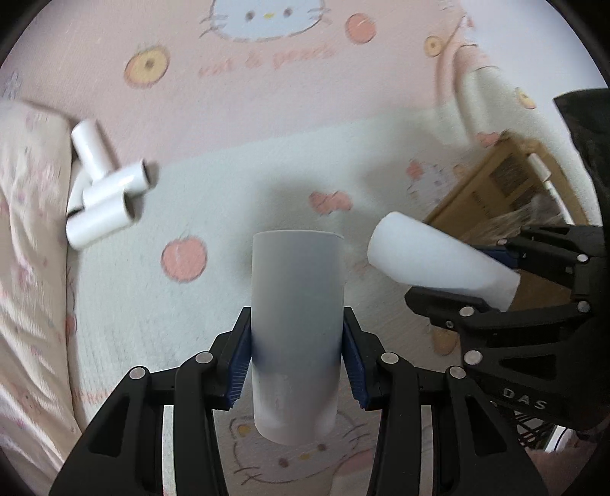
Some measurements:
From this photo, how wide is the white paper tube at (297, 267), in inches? Approximately 1.5 in.
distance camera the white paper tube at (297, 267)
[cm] About 9.1 cm.
